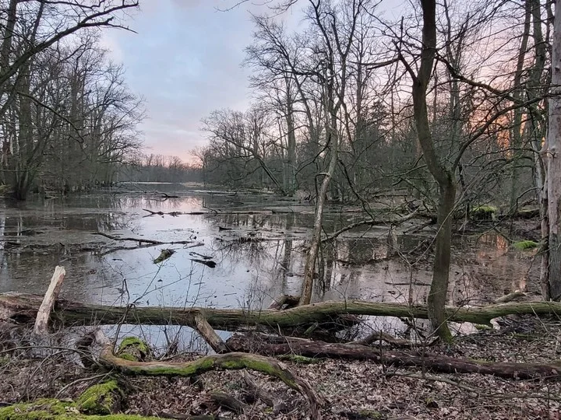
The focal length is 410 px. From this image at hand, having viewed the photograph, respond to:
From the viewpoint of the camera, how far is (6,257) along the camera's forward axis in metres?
9.89

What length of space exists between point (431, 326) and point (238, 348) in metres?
2.20

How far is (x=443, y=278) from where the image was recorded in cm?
443

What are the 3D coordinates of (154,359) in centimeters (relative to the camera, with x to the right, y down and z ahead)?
(-130, 154, 426)

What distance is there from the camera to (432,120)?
8853mm

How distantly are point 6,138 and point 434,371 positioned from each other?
87.6 feet

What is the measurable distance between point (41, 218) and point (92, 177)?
27.0 m

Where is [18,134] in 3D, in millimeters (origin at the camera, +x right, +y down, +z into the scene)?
(-15545, -4514, 24549)

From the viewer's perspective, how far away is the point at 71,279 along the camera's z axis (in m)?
8.11

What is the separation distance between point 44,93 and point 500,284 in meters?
23.8

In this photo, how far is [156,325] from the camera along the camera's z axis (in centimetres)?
575

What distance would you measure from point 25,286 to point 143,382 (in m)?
5.12

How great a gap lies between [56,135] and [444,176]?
1138 inches

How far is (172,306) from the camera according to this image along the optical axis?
6.31 meters

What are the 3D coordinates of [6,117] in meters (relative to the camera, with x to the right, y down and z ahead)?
(-13.95, -4.71, 21.09)

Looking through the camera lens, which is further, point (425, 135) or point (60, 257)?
point (60, 257)

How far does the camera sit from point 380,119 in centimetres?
528

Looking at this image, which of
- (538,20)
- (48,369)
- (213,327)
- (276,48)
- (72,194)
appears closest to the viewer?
(48,369)

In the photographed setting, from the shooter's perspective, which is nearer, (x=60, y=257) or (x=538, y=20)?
(x=538, y=20)

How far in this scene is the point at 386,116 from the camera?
5310 mm

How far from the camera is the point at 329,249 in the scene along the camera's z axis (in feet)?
40.8

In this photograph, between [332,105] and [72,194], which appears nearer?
[332,105]

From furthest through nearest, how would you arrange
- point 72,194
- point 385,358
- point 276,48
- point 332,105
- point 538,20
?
point 72,194
point 276,48
point 332,105
point 538,20
point 385,358
